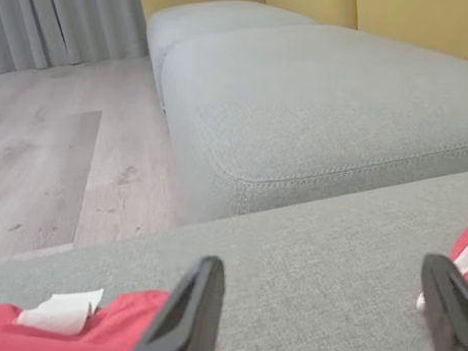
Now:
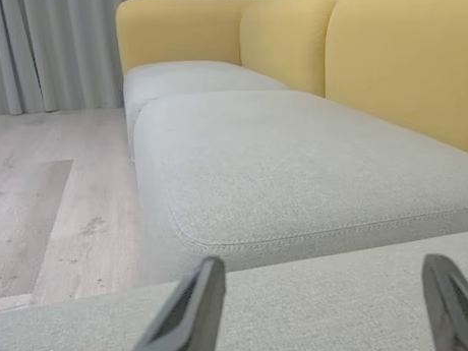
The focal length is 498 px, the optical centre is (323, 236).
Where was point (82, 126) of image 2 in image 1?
[109, 77]
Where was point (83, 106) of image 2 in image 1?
[108, 56]
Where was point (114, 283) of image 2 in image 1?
[152, 231]
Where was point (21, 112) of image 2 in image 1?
[47, 65]
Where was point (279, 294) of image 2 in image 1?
[340, 226]
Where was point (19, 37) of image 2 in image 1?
out of view
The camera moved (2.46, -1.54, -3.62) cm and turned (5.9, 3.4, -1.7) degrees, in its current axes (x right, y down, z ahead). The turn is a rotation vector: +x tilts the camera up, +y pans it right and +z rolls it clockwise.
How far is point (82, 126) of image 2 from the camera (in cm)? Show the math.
Same point in image 1: (109, 77)
Lens distortion: small
With the camera's turn undone = (109, 77) rotated by (-5.9, -3.4, 1.7) degrees = (84, 122)
Shift in y = 122 - 126 = -4 px, too small to triangulate
Depth by eye ≈ 274.2 cm
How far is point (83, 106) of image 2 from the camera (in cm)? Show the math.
Same point in image 1: (108, 56)
Lens distortion: small
With the camera's turn undone = (108, 56) rotated by (-5.9, -3.4, 1.7) degrees = (84, 101)
Shift in y = 101 - 106 = -5 px, too small to triangulate
Depth by eye ≈ 326.3 cm
